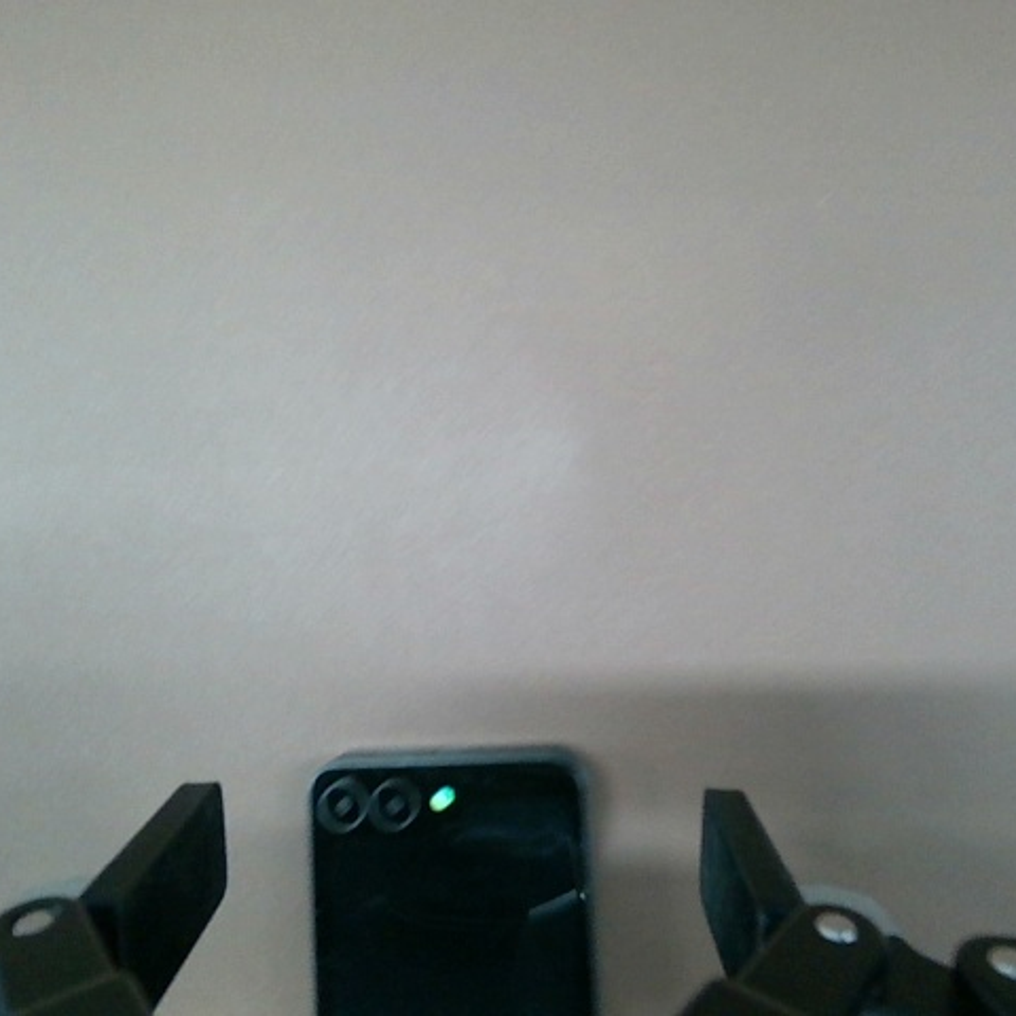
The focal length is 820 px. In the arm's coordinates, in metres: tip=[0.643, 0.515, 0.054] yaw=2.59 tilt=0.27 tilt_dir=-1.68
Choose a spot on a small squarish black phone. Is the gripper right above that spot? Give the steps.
Small squarish black phone: at (451, 890)
Going straight down, the gripper lands at: (504, 763)
Error right in the picture ~ -0.014 m
Error up in the picture ~ -0.032 m
Picture right, in the arm's axes = (cos(yaw), sin(yaw)) = (cos(2.59), sin(2.59)) = (-0.852, 0.524)
Picture up, in the arm's axes = (-sin(yaw), cos(yaw)) = (-0.524, -0.852)
Move = error right * picture right + error up * picture up = -0.014 * (-0.852, 0.524) + (-0.032) * (-0.524, -0.852) = (0.029, 0.020) m
Goal = tip + move = (0.643, 0.515) + (0.029, 0.020) = (0.672, 0.535) m
Length of the move = sqrt(0.029**2 + 0.020**2) = 0.035 m
Lined up (within 0.02 m)? 0.035 >= 0.02, so no
